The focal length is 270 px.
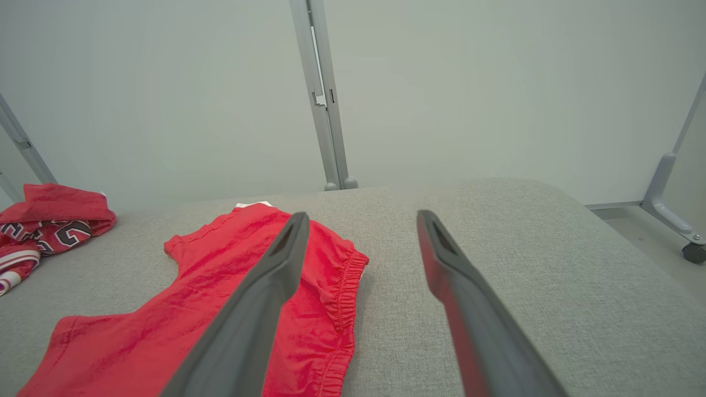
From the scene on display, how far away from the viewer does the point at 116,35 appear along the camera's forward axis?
0.637 m

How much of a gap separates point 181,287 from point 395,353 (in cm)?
22.3

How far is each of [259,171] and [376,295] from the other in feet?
2.055

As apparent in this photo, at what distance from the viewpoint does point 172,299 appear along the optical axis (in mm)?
270

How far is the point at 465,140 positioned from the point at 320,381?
0.681 metres

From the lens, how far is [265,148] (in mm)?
756

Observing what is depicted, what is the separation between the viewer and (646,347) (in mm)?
200

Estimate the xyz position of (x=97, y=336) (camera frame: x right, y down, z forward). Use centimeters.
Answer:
(-24.9, 13.4, 24.9)

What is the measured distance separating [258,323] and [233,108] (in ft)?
2.480

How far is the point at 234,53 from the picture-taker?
0.644 meters

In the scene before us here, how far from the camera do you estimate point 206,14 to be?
0.608 meters

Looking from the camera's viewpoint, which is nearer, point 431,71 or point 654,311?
point 654,311

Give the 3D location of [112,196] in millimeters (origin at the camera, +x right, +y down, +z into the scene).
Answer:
(-802, -3, 871)

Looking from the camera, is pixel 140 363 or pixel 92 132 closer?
pixel 140 363

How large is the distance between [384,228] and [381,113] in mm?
428

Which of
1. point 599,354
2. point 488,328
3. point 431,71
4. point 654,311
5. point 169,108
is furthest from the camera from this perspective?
point 169,108

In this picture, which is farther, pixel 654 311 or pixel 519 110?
pixel 519 110

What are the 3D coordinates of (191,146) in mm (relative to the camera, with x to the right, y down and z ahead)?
(-468, -146, 768)

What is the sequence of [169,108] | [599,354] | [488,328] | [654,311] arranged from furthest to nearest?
[169,108], [654,311], [599,354], [488,328]

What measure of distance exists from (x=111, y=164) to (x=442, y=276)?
107.7 centimetres

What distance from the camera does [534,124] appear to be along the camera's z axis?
0.688m

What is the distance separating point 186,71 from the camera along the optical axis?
2.203 ft

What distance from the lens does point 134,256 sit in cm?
37.2
